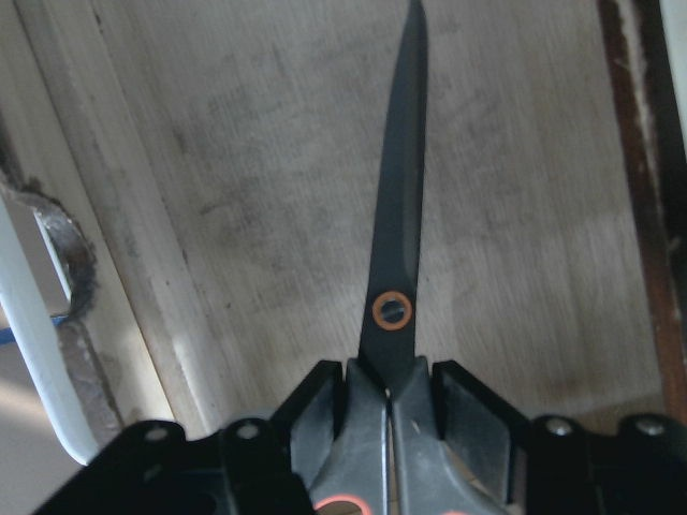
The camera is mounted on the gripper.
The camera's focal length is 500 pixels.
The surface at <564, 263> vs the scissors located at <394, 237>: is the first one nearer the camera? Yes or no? no
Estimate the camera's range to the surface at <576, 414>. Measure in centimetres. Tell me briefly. 22.2 centimetres from the camera.
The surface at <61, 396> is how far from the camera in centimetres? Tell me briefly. Looks like 17.8 centimetres.
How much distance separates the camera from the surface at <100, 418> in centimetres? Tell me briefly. Looks like 15.3 centimetres.
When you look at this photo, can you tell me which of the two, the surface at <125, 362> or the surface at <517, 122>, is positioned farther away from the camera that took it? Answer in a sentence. The surface at <517, 122> is farther.
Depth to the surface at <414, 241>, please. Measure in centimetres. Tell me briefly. 13.8 centimetres, roughly.
